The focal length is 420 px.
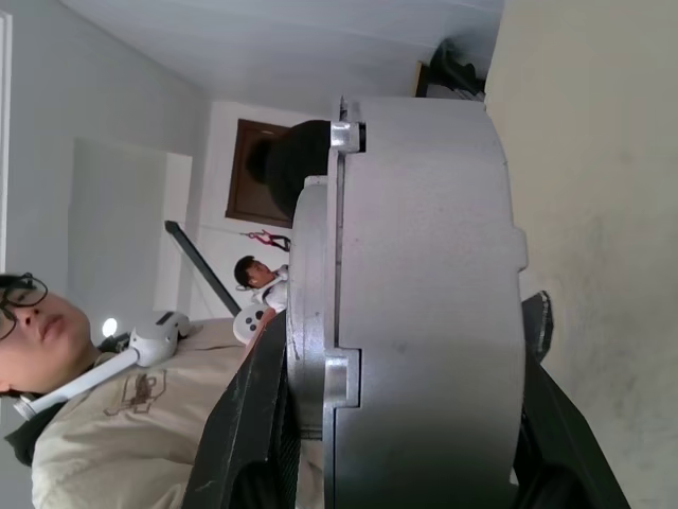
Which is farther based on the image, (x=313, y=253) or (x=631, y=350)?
(x=631, y=350)

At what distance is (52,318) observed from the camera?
0.79m

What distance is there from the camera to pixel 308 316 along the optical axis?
7.1 centimetres

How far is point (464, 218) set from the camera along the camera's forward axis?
0.06 m

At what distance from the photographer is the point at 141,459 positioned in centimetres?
66.3

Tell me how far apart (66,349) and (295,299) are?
899 mm

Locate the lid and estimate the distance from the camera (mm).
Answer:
(313, 319), 71 mm

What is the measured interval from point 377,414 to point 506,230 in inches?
1.32

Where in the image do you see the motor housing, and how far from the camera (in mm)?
(429, 297), 61 mm

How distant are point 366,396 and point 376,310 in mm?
12

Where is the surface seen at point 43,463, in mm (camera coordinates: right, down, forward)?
(-469, 342, 670)

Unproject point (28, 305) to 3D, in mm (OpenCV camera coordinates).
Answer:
(-575, 99, 780)

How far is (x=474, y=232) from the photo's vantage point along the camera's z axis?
0.208ft

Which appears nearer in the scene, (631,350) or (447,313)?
(447,313)

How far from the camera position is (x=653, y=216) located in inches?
9.98

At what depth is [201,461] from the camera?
60 mm

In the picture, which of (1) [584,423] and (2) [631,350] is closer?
(1) [584,423]

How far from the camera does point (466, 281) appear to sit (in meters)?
0.06

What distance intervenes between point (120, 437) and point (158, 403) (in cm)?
7.7
